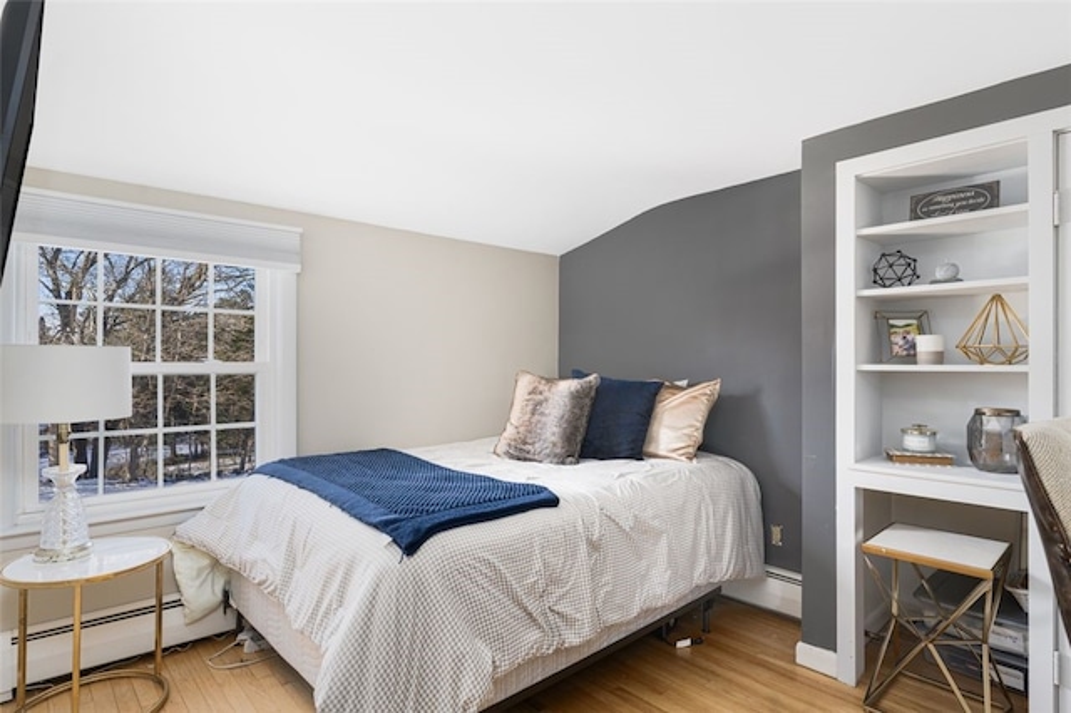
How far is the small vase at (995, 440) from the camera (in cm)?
199.3
